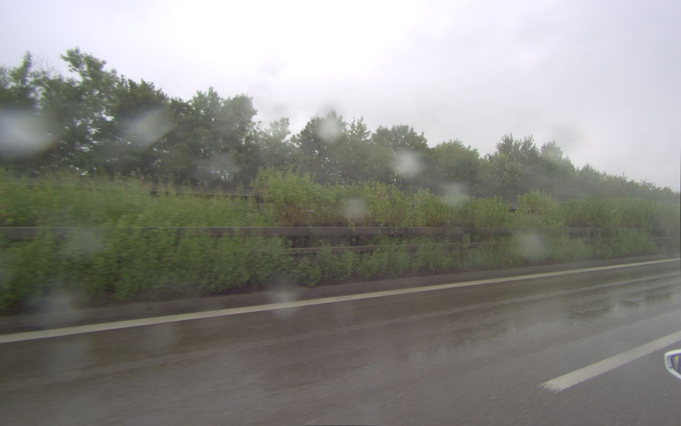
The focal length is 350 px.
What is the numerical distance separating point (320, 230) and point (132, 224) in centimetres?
351

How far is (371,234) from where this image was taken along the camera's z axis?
350 inches

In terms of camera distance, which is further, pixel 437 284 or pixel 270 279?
pixel 437 284

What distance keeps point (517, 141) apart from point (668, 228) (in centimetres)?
3592

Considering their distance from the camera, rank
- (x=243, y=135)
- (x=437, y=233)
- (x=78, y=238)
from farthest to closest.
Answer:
(x=243, y=135)
(x=437, y=233)
(x=78, y=238)

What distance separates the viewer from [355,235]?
8089 millimetres

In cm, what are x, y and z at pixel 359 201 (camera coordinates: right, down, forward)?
(40, -33, 830)

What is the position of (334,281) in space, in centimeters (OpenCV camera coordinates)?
(-17, 131, 721)

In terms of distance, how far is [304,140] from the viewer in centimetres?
3865

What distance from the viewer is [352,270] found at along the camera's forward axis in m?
7.69

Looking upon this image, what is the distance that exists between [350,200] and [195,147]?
22.7 m

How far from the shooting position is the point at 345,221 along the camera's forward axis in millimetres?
8003

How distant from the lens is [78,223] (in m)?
5.44

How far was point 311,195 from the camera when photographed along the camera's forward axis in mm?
7587

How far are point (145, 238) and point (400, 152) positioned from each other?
1508 inches

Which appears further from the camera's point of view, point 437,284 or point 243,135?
point 243,135

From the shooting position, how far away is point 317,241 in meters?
7.51

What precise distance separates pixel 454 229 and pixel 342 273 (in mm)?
3961

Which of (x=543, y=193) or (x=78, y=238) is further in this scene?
(x=543, y=193)

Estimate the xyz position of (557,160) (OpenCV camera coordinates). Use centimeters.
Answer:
(2949, -723, 4813)

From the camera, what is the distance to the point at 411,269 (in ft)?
27.4

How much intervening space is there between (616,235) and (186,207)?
1581 cm

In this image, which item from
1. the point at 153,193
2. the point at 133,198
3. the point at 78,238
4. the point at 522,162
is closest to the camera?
the point at 78,238
